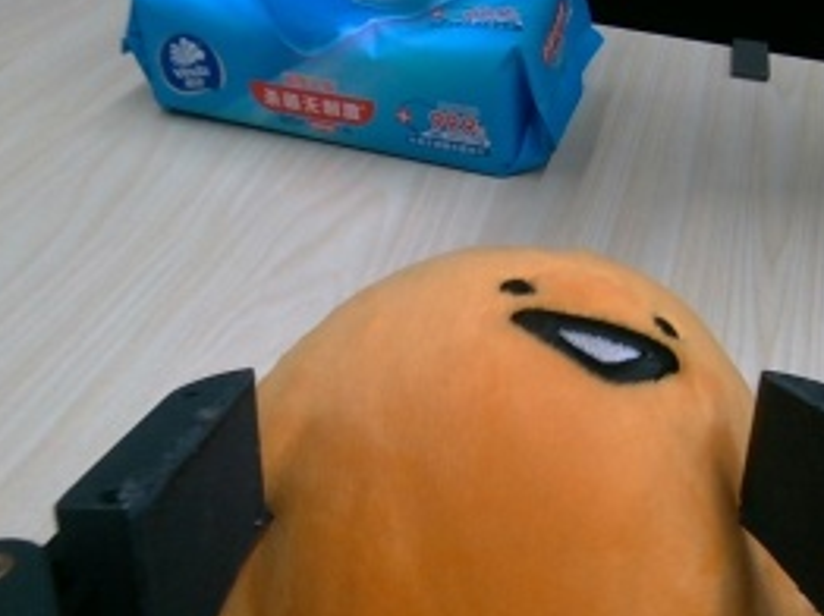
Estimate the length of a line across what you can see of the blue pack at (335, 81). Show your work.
True size ≈ 20.9 cm
Edge pixels: (149, 81), (580, 81)
Apparent size = 580 - 149 = 431 px
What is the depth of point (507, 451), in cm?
8.4
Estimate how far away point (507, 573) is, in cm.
8.0
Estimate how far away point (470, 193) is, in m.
0.309
